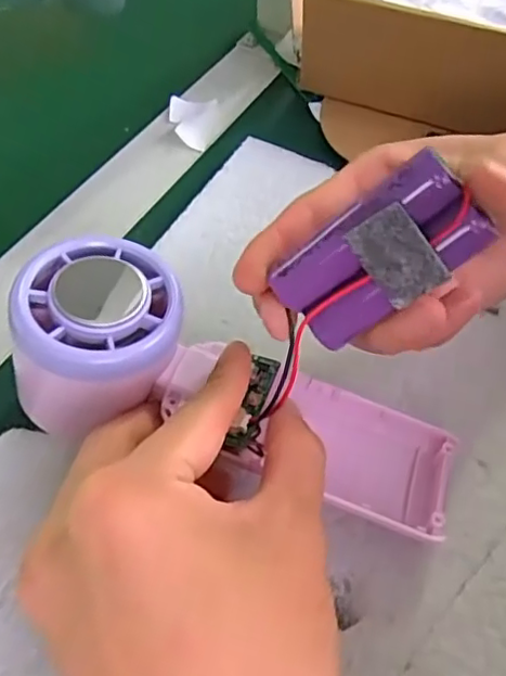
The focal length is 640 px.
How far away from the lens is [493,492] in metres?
0.24

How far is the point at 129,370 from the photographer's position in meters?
0.22

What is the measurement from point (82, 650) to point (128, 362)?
0.270 ft

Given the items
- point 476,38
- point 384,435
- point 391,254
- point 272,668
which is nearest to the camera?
point 272,668

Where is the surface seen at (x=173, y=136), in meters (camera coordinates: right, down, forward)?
(-0.046, -0.119, 0.368)

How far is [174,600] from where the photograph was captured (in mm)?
158

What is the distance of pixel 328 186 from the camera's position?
227 mm

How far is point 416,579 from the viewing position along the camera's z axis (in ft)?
0.75

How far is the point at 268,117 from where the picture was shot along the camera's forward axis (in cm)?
37.3

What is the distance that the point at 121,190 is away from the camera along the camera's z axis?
0.34m

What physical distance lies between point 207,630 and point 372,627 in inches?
3.41

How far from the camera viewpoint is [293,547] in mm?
176

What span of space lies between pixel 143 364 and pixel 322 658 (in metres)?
0.10

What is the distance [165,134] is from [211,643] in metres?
0.29

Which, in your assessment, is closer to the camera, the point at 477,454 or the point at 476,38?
the point at 477,454

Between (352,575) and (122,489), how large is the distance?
103 millimetres

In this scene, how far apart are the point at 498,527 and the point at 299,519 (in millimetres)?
97

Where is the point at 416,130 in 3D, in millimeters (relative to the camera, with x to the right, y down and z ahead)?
(101, -128, 375)

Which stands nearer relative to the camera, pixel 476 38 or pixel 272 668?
pixel 272 668

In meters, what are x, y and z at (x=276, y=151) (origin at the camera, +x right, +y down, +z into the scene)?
(0.014, -0.104, 0.343)

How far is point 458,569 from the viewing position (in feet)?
0.76

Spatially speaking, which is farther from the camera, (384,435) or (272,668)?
(384,435)

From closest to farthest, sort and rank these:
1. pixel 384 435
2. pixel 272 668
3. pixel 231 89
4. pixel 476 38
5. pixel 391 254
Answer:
pixel 272 668 < pixel 391 254 < pixel 384 435 < pixel 476 38 < pixel 231 89
